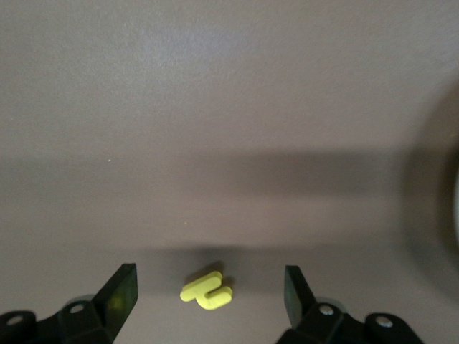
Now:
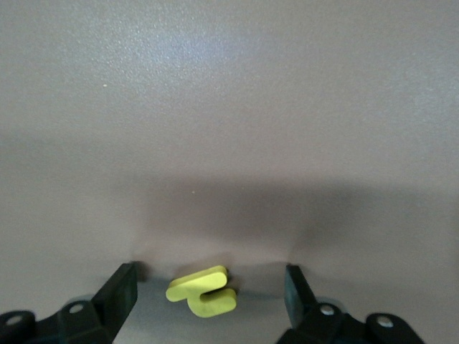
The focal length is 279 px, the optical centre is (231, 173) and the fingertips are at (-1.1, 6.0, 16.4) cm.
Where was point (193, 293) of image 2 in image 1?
[199, 293]
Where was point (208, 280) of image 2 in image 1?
[208, 283]
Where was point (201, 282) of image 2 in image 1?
[203, 285]
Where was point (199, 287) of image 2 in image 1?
[202, 289]
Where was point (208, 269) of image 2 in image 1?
[206, 275]
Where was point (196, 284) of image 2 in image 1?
[200, 287]
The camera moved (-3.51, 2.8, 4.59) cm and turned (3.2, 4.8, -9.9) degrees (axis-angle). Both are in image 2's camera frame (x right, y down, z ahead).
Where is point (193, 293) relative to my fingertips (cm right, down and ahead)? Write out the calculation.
In image 1: (199, 293)
Lens distortion: small
With the camera's turn undone = (199, 293) rotated by (-3.2, -4.8, 9.9) degrees = (151, 304)
Disparity in x = 151 - 193 = -42 px
Pixels from centre = 151 - 231 = -80 px
Depth = (focal length * move right - pixels from centre * move ahead) / disparity = (279 * (-3.51) - (-80) * 4.59) / (-42) = (-979.29 - (-367.2)) / (-42) = -612.09 / (-42) = 14.6 cm
Right of the camera = (x - centre x) * depth / focal length = (193 - 231) * 14.6 / 279 = -2.0 cm
Down from the camera = (y - centre y) * depth / focal length = (293 - 173) * 14.6 / 279 = 6.3 cm
Offset = (right, down, depth) - fingertips = (-2.0, 6.3, 14.6) - (-1.1, 6.0, 16.4) = (-0.9, 0.3, -1.8) cm
If I closed now, would that point be between the fingertips? yes
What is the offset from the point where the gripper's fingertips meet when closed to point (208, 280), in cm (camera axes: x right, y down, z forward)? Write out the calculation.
In image 1: (208, 283)
Lens distortion: small
With the camera's turn undone = (208, 283) rotated by (-3.2, -4.8, 9.9) degrees = (163, 295)
Disparity in x = 163 - 208 = -45 px
Pixels from centre = 163 - 231 = -68 px
Depth = (focal length * move right - pixels from centre * move ahead) / disparity = (279 * (-3.51) - (-68) * 4.59) / (-45) = (-979.29 - (-312.12)) / (-45) = -667.17 / (-45) = 14.8 cm
Right of the camera = (x - centre x) * depth / focal length = (208 - 231) * 14.8 / 279 = -1.2 cm
Down from the camera = (y - centre y) * depth / focal length = (280 - 173) * 14.8 / 279 = 5.7 cm
Offset = (right, down, depth) - fingertips = (-1.2, 5.7, 14.8) - (-1.1, 6.0, 16.4) = (-0.1, -0.3, -1.6) cm
If I closed now, would that point be between the fingertips? yes
